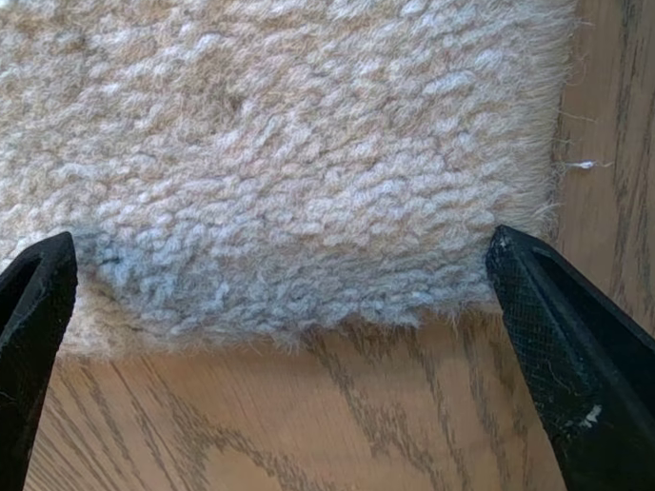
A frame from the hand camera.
Q1. Is the point at (x=237, y=283) located more distant from the camera compared to the floor seen at (x=212, y=474)? Yes or no?
A1. No

Q2. What's the range from the camera to the point at (x=302, y=407) in inches? No need to be exact. Just the number.
A2. 7

Q3. Need depth of the point at (x=490, y=63) from the camera. Report lengths in inches. No need to be exact. Just the number.
A3. 4

